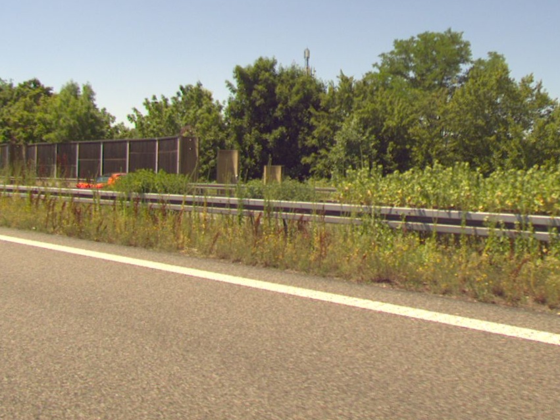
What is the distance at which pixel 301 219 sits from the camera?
35.3 feet

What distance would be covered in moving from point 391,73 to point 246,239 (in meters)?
35.1

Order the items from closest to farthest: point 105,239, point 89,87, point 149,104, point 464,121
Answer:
point 105,239 < point 464,121 < point 149,104 < point 89,87

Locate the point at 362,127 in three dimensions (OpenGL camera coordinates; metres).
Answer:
(5.12, 4.95, -39.94)

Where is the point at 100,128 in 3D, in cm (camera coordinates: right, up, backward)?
(-1639, 731, -6122)

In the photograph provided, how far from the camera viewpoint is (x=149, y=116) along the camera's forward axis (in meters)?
59.0

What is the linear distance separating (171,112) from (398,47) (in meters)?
20.5

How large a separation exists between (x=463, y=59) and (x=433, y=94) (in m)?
3.52

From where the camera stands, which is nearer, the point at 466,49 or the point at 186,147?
the point at 466,49

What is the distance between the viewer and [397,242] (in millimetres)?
9198

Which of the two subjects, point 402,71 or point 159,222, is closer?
point 159,222

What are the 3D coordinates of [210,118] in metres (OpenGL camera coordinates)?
(-4.99, 6.49, -47.85)

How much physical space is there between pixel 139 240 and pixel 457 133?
2954 centimetres

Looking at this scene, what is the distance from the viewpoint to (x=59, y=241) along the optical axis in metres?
12.3

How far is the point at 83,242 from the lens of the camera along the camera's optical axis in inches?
481

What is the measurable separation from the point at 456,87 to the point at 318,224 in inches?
1408

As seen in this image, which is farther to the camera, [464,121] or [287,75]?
[287,75]

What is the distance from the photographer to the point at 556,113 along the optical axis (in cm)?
3457

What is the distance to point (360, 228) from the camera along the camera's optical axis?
1011 cm

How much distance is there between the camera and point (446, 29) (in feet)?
138

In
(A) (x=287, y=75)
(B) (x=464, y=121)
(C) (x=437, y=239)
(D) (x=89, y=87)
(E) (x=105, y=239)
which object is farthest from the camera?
(D) (x=89, y=87)

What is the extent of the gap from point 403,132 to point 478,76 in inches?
209

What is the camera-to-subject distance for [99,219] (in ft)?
44.9
